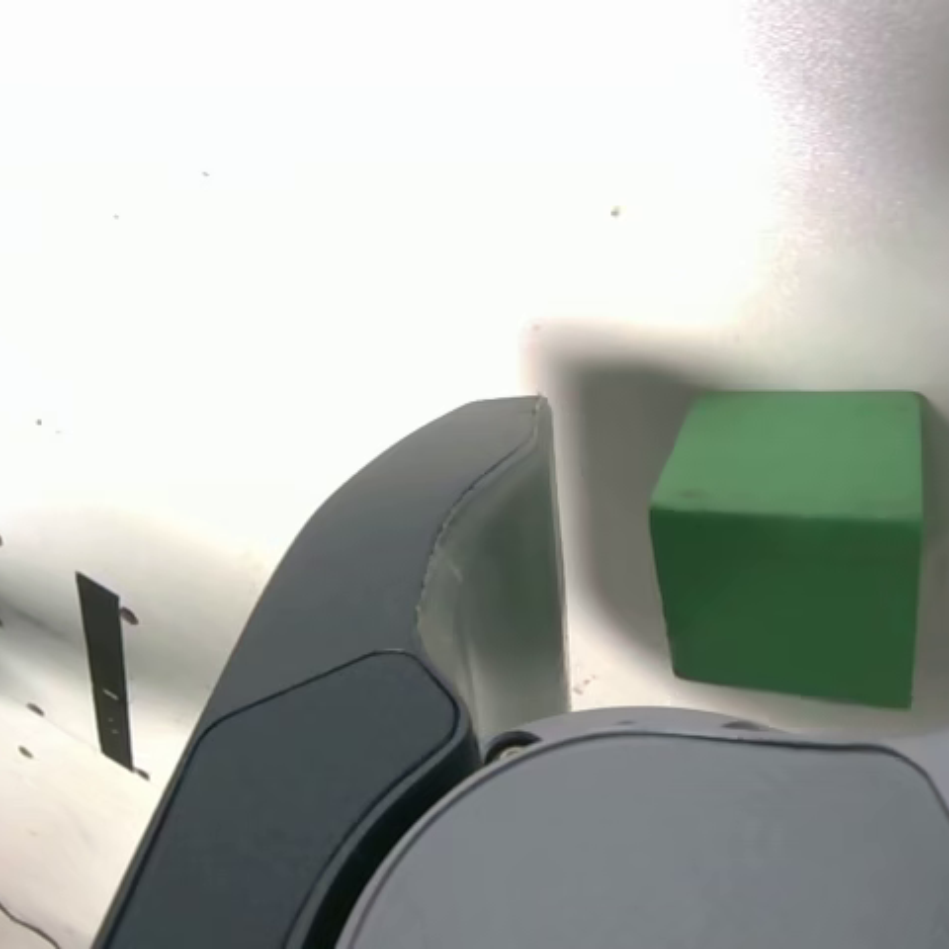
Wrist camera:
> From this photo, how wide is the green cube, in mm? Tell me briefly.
39 millimeters, roughly.
